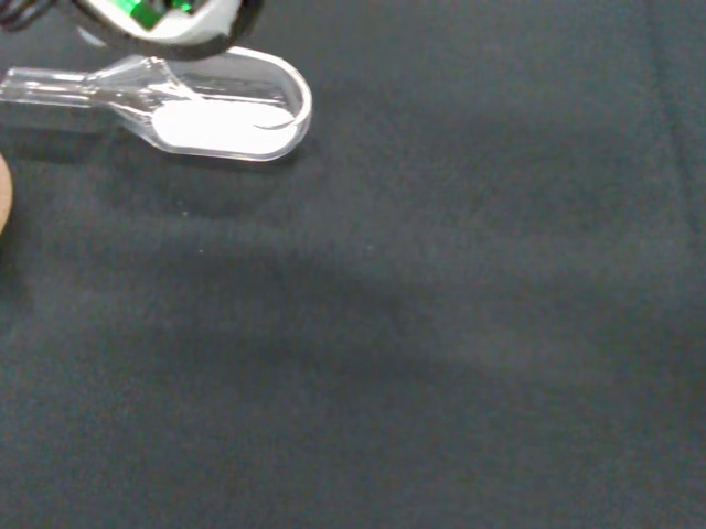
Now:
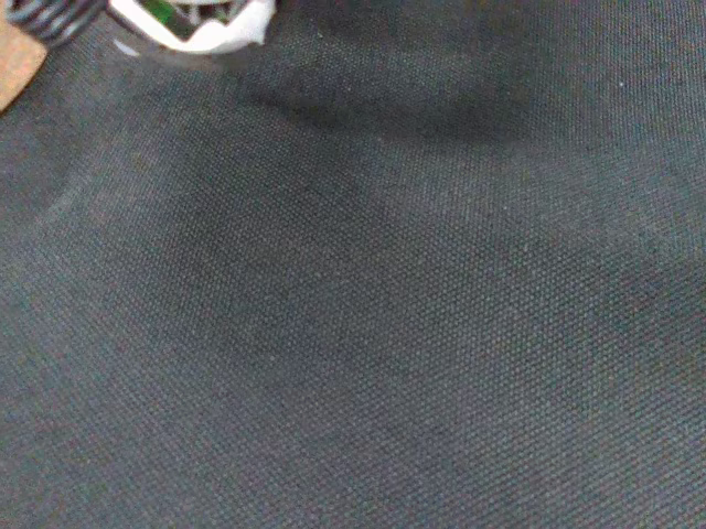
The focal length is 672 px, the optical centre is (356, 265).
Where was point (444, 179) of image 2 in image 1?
[255, 311]
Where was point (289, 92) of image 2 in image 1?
[162, 253]
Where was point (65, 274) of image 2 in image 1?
[13, 382]
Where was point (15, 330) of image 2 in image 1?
out of view
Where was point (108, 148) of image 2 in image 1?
[42, 296]
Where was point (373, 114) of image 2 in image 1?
[215, 268]
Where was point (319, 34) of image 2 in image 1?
[185, 212]
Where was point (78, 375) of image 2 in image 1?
[20, 445]
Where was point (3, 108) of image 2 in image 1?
out of view
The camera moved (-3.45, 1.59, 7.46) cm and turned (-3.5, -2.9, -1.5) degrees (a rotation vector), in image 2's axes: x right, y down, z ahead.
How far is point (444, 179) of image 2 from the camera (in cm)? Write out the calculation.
Same point in image 1: (255, 311)
Lens distortion: small
Without the rotation = (255, 311) rotated by (3.5, 2.9, 1.5) degrees = (289, 268)
Shift in x = 289 - 444 = -155 px
Pixels from centre = 289 - 356 = -67 px
Depth = (focal length · move right - pixels from centre · move ahead) / shift = (672 · (-3.45) - (-67) · 7.46) / (-155) = (-2318.4 - (-499.82)) / (-155) = -1818.58 / (-155) = 11.7 cm
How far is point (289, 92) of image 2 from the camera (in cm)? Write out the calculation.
Same point in image 1: (162, 253)
Lens distortion: small
Without the rotation = (162, 253) rotated by (3.5, 2.9, 1.5) degrees = (199, 208)
Shift in y = 208 - 92 = 116 px
Pixels from centre = 208 - 265 = -57 px
Depth = (focal length · move down - pixels from centre · move ahead) / shift = (672 · 1.59 - (-57) · 7.46) / 116 = (1068.48 - (-425.22)) / 116 = 1493.7 / 116 = 12.9 cm
